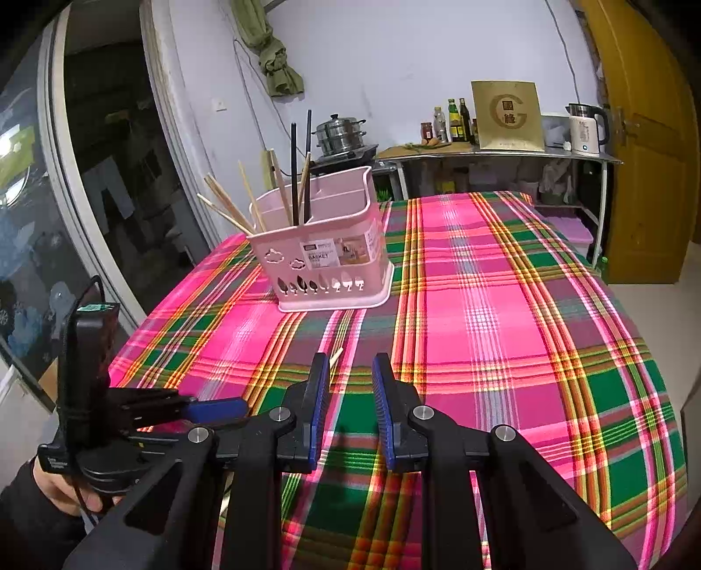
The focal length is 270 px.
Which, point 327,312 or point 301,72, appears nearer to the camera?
point 327,312

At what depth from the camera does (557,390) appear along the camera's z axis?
0.152m

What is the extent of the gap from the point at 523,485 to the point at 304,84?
6.274 ft

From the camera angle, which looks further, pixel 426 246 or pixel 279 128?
pixel 279 128

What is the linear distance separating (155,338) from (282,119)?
1.591m

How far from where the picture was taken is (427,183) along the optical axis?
4.495 feet

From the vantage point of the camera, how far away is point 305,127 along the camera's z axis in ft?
4.970

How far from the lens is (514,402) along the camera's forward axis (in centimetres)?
16.2

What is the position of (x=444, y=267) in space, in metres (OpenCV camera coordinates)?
(0.122, -0.034, 0.330)

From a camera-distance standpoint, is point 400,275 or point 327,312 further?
point 400,275

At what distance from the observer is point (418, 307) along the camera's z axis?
0.918 ft

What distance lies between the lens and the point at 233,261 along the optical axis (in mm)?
561

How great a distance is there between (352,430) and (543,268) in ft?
0.929

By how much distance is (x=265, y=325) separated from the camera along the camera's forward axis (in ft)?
1.069

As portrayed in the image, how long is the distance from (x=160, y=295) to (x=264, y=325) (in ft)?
8.683

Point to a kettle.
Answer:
(585,130)

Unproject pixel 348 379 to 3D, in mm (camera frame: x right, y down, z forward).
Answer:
(-1, 75, 228)

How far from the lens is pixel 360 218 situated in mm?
251
